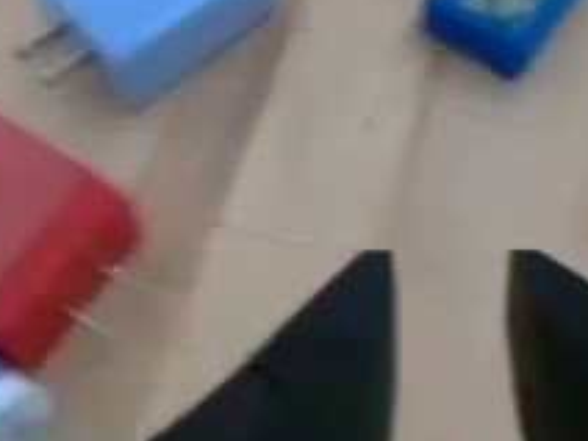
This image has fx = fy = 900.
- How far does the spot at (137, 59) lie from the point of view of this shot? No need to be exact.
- 0.25 m.
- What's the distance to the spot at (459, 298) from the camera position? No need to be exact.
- 0.24 m.
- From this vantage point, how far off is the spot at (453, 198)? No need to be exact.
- 0.25 m.
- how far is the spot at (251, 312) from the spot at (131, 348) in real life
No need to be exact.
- 0.03 m.
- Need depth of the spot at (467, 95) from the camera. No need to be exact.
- 0.26 m.
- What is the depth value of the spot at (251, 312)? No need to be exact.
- 0.24 m.
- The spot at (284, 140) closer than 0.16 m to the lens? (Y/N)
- N.
